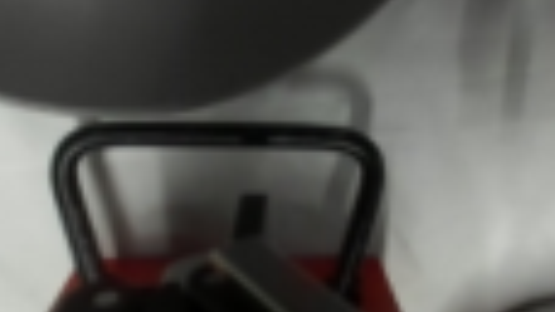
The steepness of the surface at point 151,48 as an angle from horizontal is 67°.
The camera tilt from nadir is 23°.
